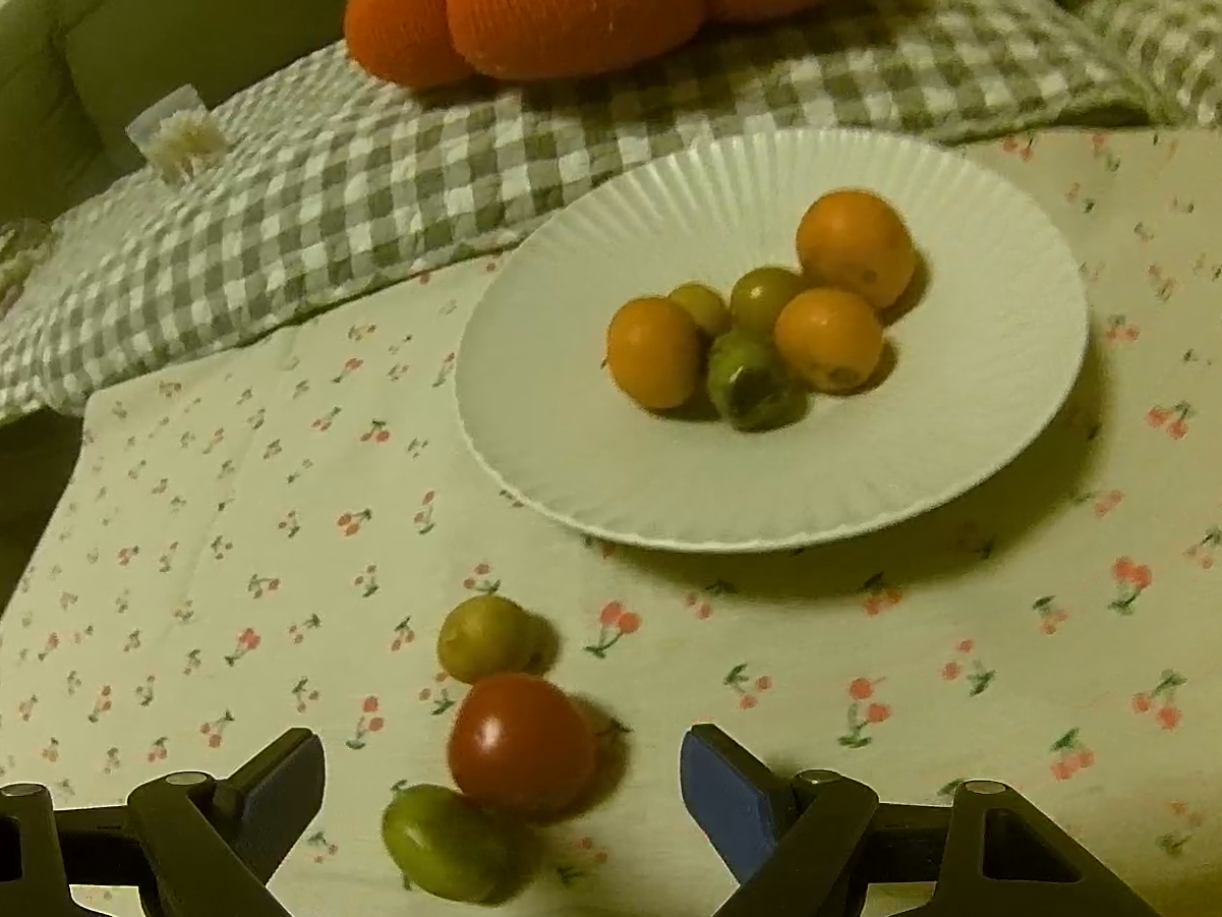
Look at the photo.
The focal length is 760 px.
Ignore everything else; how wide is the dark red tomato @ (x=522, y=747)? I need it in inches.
1.5 inches
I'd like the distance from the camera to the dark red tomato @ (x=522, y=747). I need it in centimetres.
Estimated at 18.3 centimetres.
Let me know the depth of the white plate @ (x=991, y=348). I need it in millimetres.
188 millimetres from the camera.
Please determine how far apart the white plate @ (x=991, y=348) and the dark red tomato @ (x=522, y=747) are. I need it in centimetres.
approx 17.9 centimetres
